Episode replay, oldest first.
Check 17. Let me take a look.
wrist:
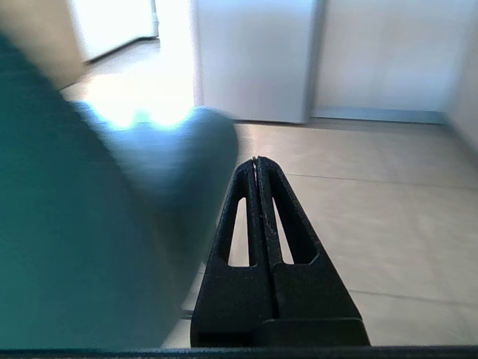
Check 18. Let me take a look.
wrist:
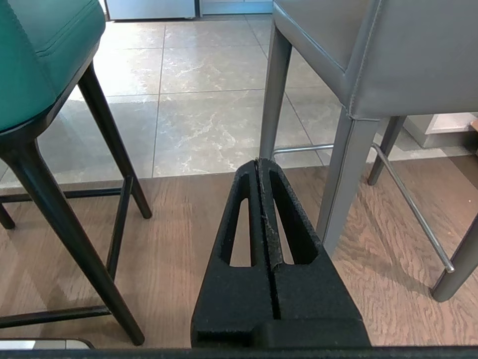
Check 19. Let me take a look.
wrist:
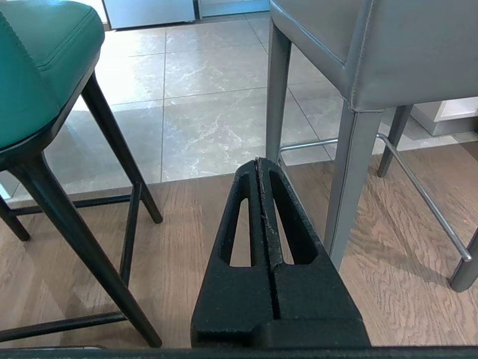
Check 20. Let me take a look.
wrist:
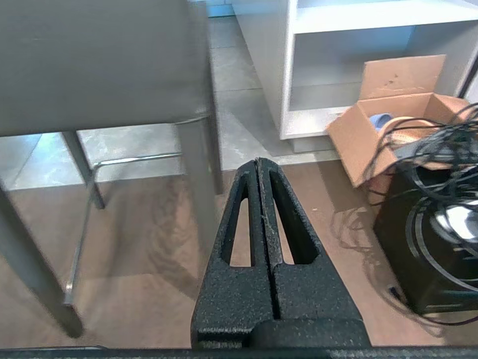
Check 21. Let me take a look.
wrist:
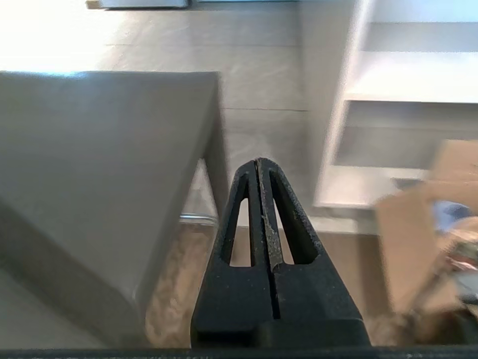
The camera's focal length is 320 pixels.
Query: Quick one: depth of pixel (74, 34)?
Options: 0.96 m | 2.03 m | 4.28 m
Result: 2.03 m
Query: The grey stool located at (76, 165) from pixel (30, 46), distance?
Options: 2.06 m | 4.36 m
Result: 2.06 m
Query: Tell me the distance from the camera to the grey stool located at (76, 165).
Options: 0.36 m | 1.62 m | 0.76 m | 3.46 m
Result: 0.36 m
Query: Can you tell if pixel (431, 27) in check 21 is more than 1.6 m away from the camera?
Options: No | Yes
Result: No
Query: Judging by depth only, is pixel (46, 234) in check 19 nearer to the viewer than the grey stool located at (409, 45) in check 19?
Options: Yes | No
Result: No
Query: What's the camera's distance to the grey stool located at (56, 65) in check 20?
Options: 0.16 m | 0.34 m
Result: 0.34 m
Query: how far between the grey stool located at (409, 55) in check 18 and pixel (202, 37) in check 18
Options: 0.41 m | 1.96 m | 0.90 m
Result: 1.96 m
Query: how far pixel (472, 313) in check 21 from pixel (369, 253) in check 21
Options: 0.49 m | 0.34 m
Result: 0.34 m
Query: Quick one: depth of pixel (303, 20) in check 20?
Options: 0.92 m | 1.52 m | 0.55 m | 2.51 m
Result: 0.92 m
